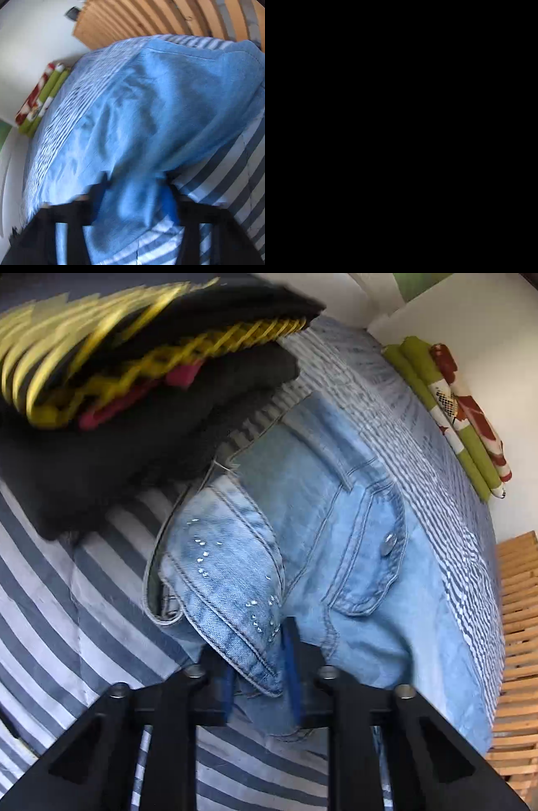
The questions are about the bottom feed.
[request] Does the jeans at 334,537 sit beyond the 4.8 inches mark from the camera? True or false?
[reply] True
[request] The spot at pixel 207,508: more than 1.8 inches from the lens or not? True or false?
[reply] True
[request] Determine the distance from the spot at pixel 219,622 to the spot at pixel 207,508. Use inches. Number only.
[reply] 1.9
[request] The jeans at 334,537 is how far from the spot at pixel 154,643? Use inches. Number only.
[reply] 5.8
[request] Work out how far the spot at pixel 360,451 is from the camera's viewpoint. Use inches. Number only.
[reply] 8.6
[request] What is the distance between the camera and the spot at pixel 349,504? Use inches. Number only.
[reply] 8.3
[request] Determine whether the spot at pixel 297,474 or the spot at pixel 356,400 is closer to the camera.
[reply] spot at pixel 297,474
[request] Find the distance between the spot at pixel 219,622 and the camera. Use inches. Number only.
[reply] 3.3
